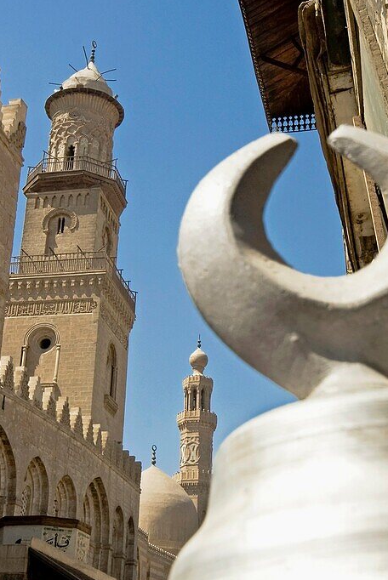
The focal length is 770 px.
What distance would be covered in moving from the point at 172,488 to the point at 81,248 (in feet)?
41.9

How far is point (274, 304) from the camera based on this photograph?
60 centimetres

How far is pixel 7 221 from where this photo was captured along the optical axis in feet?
46.6

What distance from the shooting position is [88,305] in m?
27.9

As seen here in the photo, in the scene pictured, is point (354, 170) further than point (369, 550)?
Yes

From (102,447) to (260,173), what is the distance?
77.1 ft

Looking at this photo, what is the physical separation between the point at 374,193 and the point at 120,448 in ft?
71.1

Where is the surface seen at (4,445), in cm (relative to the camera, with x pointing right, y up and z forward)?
(-422, -345, 1746)

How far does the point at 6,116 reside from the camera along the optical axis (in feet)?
49.3

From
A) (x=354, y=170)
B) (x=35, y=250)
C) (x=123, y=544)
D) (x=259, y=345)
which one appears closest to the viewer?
(x=259, y=345)

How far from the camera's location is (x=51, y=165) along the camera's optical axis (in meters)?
31.3

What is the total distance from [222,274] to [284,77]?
33.0ft

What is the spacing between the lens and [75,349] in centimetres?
2731

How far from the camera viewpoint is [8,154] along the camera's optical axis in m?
14.4

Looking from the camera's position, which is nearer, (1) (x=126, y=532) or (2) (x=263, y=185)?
(2) (x=263, y=185)

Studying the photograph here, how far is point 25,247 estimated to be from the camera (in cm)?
3016

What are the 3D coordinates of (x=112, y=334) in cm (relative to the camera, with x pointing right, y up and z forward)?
(-303, -166, 2892)

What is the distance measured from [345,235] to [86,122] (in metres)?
25.6

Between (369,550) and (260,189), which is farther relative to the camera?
(260,189)

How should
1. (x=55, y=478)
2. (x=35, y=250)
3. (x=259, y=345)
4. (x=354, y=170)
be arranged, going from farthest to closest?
(x=35, y=250), (x=55, y=478), (x=354, y=170), (x=259, y=345)

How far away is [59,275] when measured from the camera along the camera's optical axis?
94.1 feet

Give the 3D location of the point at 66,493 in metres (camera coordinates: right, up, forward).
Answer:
(-3.37, -5.40, 20.78)

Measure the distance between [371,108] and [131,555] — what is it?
22563mm
